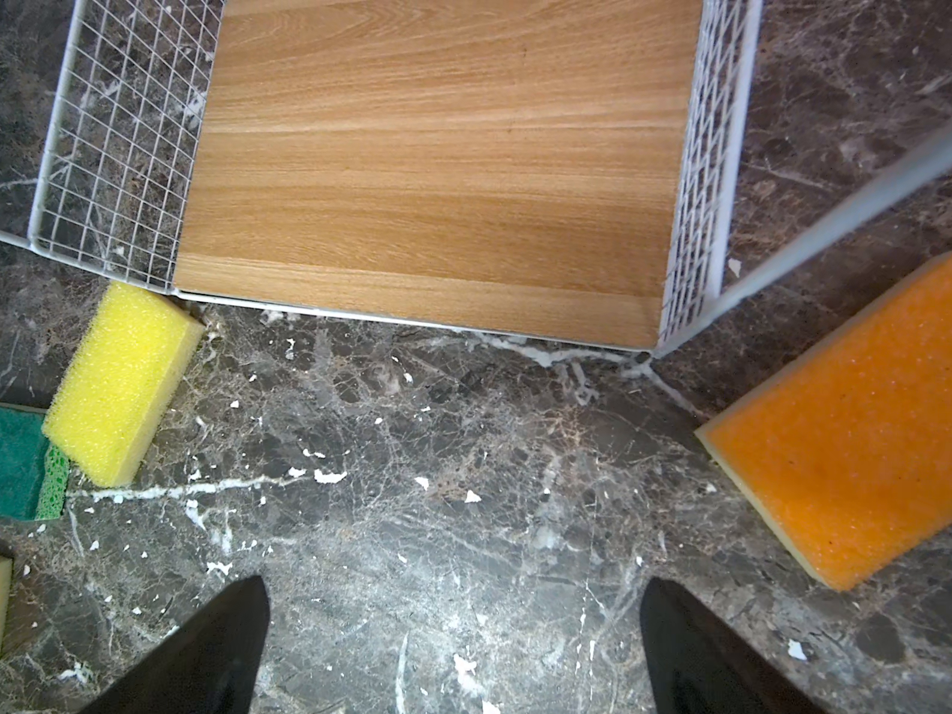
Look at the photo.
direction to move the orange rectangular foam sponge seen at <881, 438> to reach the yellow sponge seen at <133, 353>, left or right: left
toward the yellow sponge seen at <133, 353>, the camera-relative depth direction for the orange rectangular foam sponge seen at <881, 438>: farther
